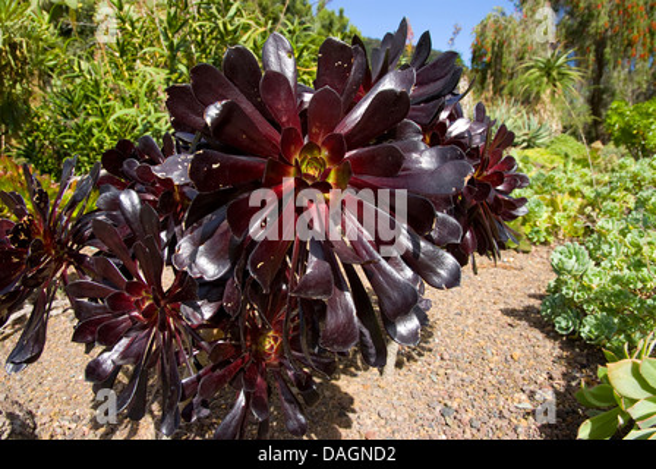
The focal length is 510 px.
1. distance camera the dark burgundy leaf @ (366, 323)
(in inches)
In camera coordinates, the dark burgundy leaf @ (366, 323) has a depth of 17.6 in.
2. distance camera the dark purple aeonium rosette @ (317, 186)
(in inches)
In camera coordinates, the dark purple aeonium rosette @ (317, 186) has a depth of 16.6 in.
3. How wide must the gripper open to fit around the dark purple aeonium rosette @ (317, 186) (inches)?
The real width of the dark purple aeonium rosette @ (317, 186) is roughly 9.3 in.
